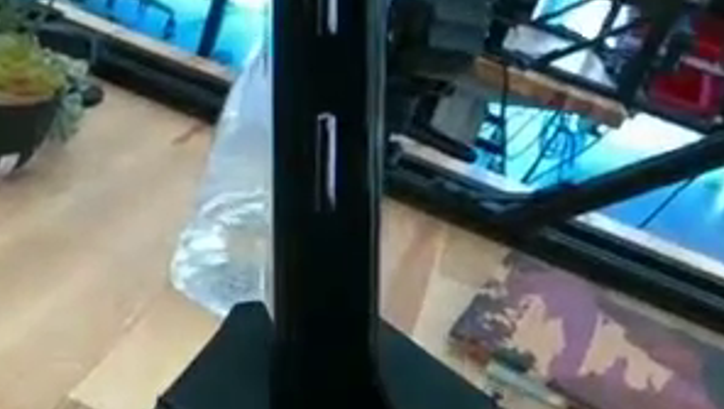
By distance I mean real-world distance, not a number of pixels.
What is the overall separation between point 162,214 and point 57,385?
193 mm

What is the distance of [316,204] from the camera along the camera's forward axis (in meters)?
0.08

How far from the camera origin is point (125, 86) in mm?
696

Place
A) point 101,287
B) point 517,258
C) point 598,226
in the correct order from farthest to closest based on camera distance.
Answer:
point 598,226 > point 517,258 > point 101,287

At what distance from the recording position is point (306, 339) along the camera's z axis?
83 mm

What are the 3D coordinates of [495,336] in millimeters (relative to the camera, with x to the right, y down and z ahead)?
(76, 78, 485)

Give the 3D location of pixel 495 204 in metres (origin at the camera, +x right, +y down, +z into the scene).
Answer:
(0.106, 0.000, 0.678)

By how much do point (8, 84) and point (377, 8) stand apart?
16.16 inches

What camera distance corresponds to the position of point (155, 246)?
0.47 m

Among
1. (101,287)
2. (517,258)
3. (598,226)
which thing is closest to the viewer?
(101,287)

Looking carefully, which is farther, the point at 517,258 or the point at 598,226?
the point at 598,226

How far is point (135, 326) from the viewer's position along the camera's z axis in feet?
1.27

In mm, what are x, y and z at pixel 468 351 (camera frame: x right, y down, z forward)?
(60, 87, 482)

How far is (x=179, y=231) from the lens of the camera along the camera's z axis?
1.624 feet

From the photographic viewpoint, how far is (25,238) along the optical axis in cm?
42.1

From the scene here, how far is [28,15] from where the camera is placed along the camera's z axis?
0.50 m

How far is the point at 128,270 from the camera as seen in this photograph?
43.1 centimetres

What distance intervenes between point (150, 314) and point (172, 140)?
0.25m

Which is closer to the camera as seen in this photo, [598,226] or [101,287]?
[101,287]

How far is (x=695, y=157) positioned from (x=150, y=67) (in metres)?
0.46

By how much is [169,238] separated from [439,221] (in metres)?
0.25

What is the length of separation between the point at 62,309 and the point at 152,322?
46 mm
